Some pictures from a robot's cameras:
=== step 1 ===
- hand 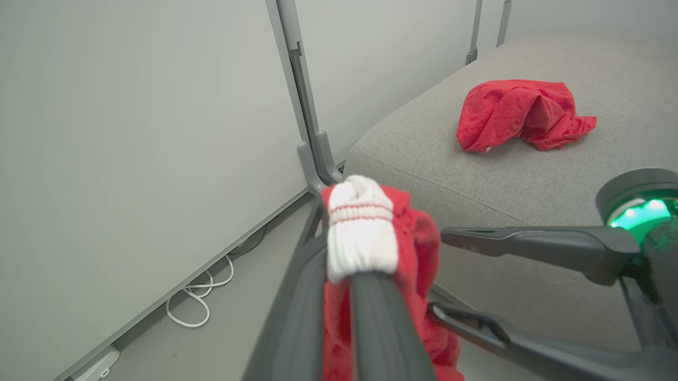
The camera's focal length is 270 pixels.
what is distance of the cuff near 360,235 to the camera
65 mm
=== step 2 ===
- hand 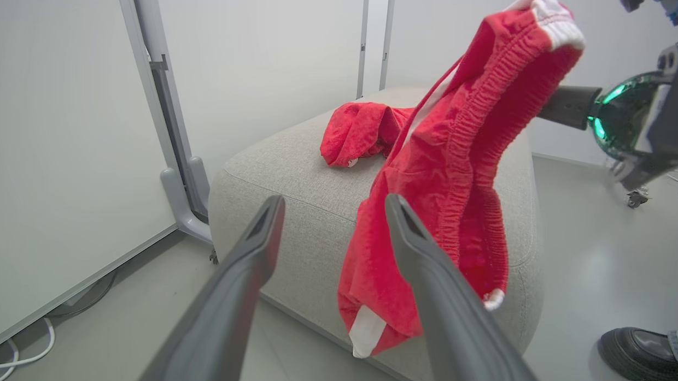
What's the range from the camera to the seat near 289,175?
424 mm
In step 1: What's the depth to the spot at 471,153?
429 mm
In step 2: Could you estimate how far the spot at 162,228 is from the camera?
695 mm
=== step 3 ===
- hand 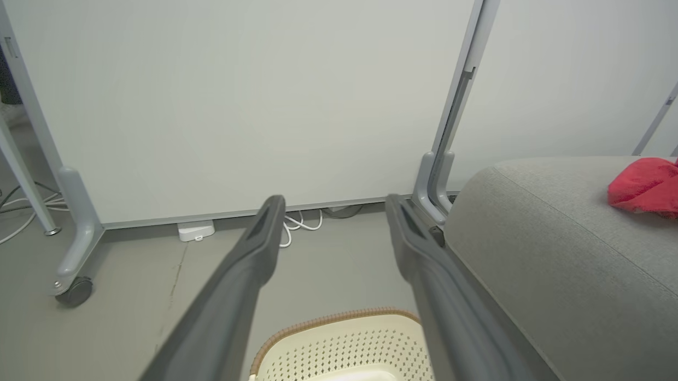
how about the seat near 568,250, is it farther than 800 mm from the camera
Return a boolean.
False
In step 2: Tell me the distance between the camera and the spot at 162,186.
667 mm
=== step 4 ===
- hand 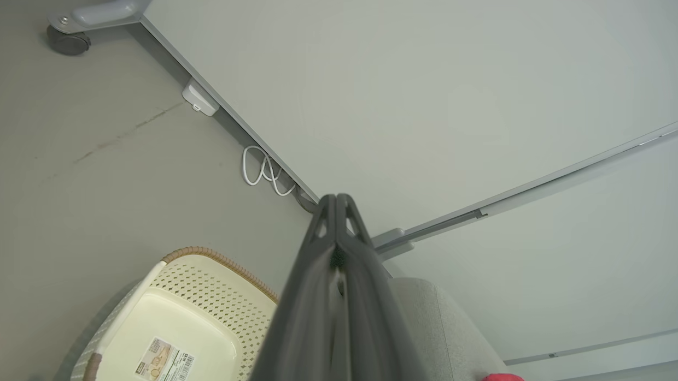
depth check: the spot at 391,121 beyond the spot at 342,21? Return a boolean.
True
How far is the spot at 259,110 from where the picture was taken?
704 mm
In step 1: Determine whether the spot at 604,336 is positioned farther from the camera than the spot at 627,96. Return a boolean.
False
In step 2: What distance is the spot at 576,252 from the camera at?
742 mm
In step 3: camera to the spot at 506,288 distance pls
492 mm
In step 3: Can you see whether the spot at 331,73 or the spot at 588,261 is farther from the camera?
The spot at 331,73
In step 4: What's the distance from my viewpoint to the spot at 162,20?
588 mm
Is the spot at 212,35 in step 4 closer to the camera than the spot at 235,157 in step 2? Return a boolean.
False
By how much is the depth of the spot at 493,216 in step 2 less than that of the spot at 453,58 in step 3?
522 mm
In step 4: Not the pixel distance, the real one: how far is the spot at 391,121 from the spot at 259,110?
351 mm
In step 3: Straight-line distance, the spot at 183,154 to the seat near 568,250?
778 mm
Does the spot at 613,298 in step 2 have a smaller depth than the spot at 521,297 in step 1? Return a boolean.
False
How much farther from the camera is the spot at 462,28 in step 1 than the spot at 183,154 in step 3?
582 mm
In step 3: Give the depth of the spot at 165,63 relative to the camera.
520 mm
